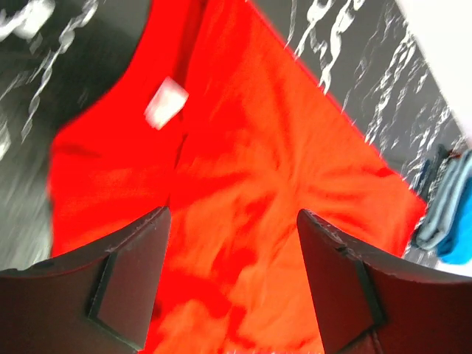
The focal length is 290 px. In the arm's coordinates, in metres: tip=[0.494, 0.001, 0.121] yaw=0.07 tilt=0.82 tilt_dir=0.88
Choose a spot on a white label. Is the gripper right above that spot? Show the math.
White label: at (167, 102)
Going straight down, the gripper lands at: (157, 171)
Error right in the picture ≈ 0.005 m
Error up in the picture ≈ 0.053 m
Picture right, in the arm's axes = (cos(yaw), sin(yaw)) = (cos(0.07), sin(0.07)) = (0.998, 0.070)
Picture up, in the arm's axes = (-sin(yaw), cos(yaw)) = (-0.070, 0.998)
Move = error right * picture right + error up * picture up = 0.005 * (0.998, 0.070) + 0.053 * (-0.070, 0.998) = (0.001, 0.053) m
Goal = tip + move = (0.494, 0.001) + (0.001, 0.053) = (0.495, 0.054) m
Distance to move = sqrt(0.001^2 + 0.053^2) = 0.053 m
Lined up (within 0.02 m)? 0.053 >= 0.02, so no
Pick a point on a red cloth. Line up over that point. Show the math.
Red cloth: at (269, 150)
Going straight down, the gripper lands at: (157, 171)
Error right in the picture ≈ 0.117 m
Error up in the picture ≈ 0.004 m
Picture right, in the arm's axes = (cos(yaw), sin(yaw)) = (cos(0.07), sin(0.07)) = (0.998, 0.070)
Picture up, in the arm's axes = (-sin(yaw), cos(yaw)) = (-0.070, 0.998)
Move = error right * picture right + error up * picture up = 0.117 * (0.998, 0.070) + 0.004 * (-0.070, 0.998) = (0.116, 0.012) m
Goal = tip + move = (0.494, 0.001) + (0.116, 0.012) = (0.610, 0.013) m
Distance to move = sqrt(0.116^2 + 0.012^2) = 0.117 m
Lined up before moving (within 0.02 m)? 0.117 >= 0.02, so no
